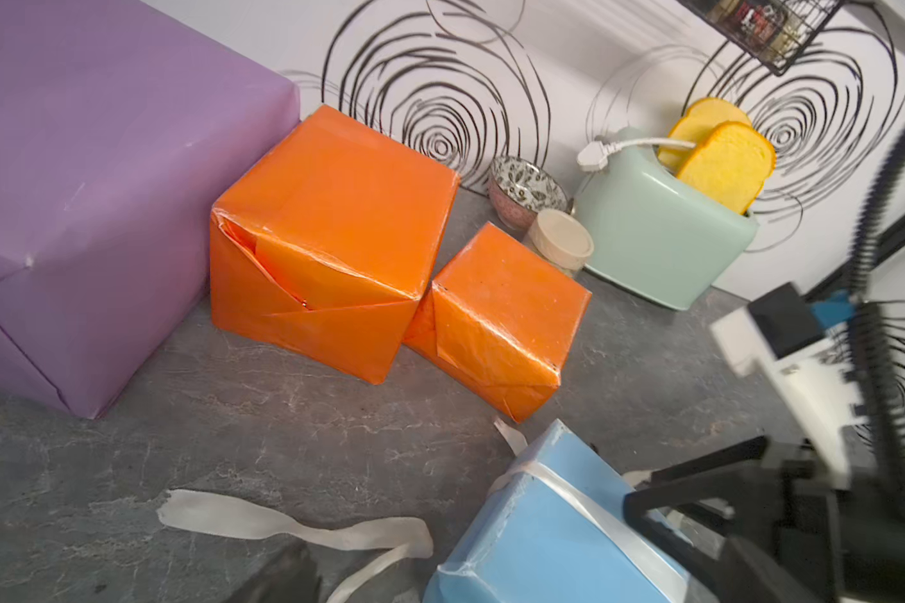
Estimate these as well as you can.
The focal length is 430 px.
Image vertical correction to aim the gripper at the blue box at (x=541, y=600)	down
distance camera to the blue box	10 inches
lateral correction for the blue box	right
